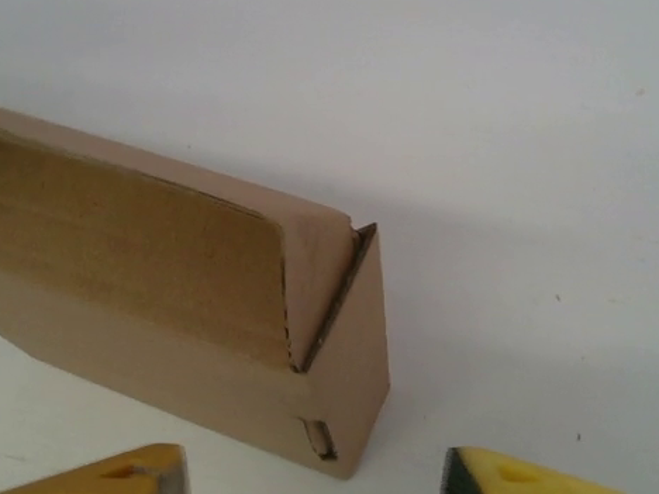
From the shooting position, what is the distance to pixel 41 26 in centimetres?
37.9

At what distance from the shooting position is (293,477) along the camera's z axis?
19.7 cm

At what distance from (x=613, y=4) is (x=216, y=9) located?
0.779 ft

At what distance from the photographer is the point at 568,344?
21.2cm

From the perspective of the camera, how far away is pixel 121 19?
370mm

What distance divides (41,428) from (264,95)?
0.201 m

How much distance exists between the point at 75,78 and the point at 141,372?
249 millimetres

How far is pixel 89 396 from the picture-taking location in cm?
22.4

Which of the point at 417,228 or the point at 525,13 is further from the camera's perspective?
the point at 525,13

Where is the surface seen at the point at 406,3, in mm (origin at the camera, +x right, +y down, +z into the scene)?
(46, -147, 338)

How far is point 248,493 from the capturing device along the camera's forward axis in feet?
0.642

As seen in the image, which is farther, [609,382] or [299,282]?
[609,382]

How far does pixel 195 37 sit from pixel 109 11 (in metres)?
0.078

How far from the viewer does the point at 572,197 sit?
24.8 cm

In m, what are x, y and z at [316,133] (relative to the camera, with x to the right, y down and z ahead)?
(-0.007, -0.059, 0.289)

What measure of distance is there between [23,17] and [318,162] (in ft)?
0.876

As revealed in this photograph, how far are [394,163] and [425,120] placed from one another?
3.2 centimetres

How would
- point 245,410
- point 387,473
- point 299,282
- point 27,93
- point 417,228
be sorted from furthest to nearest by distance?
point 27,93 → point 417,228 → point 387,473 → point 245,410 → point 299,282

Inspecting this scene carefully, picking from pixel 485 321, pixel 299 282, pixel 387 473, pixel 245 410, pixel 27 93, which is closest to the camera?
pixel 299 282

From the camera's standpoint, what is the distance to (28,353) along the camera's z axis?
22.4cm

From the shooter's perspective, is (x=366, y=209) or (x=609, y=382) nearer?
(x=609, y=382)

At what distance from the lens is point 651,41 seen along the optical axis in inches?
11.60

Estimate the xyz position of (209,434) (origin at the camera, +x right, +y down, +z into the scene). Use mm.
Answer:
(-47, 73, 210)
